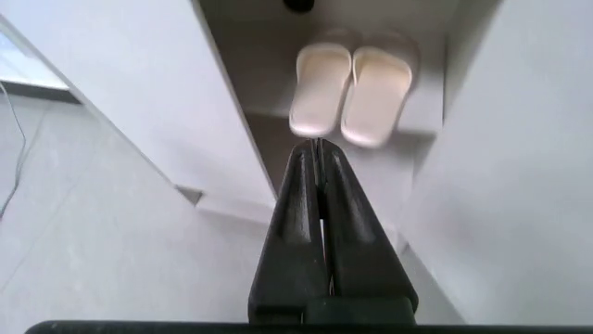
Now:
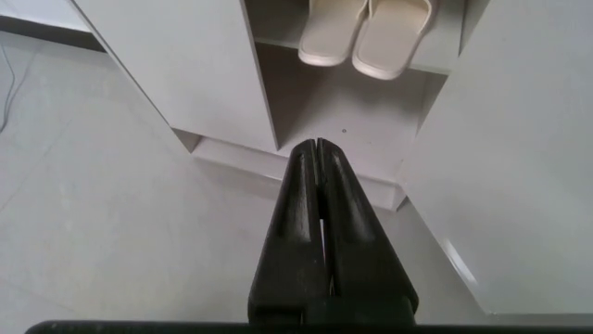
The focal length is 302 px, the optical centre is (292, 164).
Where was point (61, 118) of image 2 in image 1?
[69, 176]
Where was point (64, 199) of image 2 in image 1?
[72, 260]
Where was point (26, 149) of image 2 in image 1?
[35, 210]
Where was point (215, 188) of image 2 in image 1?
[219, 241]
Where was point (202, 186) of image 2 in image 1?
[206, 240]
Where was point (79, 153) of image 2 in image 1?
[86, 211]
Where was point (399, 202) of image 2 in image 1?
[402, 248]
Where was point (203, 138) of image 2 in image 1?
[204, 193]
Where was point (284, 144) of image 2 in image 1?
hidden
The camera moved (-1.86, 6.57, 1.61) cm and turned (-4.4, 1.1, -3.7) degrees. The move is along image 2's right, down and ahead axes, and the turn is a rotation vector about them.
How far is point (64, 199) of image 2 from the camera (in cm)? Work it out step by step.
In image 1: (72, 260)
Lens distortion: small
Without the rotation = (72, 260) rotated by (4.4, -1.1, 3.7) degrees = (62, 222)
Shift in y = 222 - 199 = 23 px
Pixels from centre = 222 - 164 = 58 px
Depth = (focal length × move down - pixels from centre × move ahead) / shift = (302 × 6.57 - 58 × 1.61) / 23 = (1984.14 - 93.38) / 23 = 1890.76 / 23 = 82.2 cm
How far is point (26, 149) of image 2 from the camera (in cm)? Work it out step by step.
In image 1: (35, 210)
Lens distortion: small
Without the rotation = (35, 210) rotated by (4.4, -1.1, 3.7) degrees = (25, 170)
Shift in y = 170 - 149 = 21 px
Pixels from centre = 170 - 164 = 6 px
Depth = (focal length × move down - pixels from centre × move ahead) / shift = (302 × 6.57 - 6 × 1.61) / 21 = (1984.14 - 9.66) / 21 = 1974.48 / 21 = 94.0 cm
